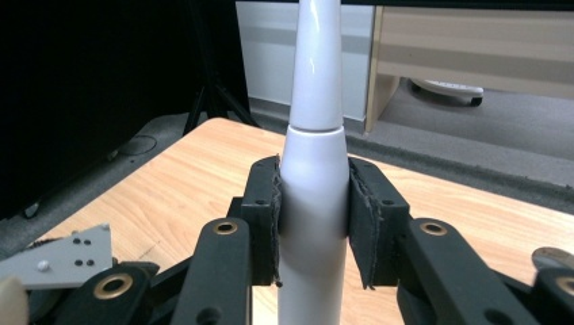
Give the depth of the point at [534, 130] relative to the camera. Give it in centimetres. 135.5 centimetres
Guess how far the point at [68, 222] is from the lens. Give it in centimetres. 39.8 centimetres
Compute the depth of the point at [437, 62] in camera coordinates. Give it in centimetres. 115.4 centimetres
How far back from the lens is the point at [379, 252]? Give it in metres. 0.076 metres
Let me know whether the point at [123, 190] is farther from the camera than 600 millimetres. No
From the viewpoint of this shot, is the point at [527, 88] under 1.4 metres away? Yes
